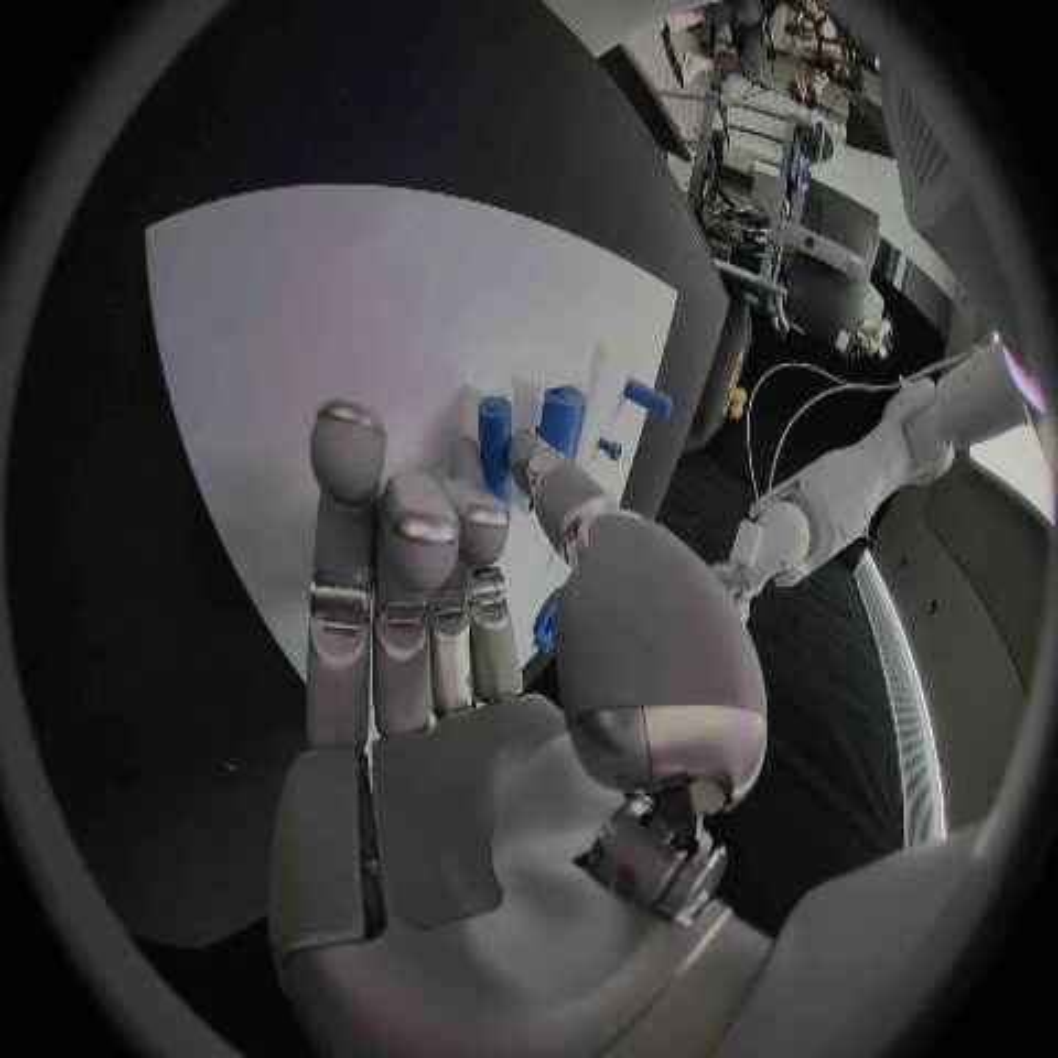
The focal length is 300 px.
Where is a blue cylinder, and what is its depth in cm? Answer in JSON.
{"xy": [563, 406], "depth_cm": 15.2}
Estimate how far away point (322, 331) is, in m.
0.079
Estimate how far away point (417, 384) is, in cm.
11.7
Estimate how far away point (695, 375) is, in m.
0.485
